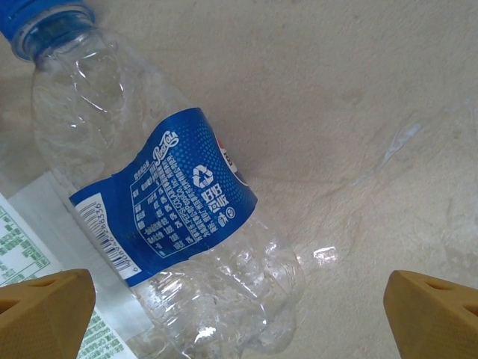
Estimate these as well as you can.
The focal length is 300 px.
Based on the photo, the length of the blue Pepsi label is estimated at 6 centimeters.
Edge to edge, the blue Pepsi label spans 4 centimeters.
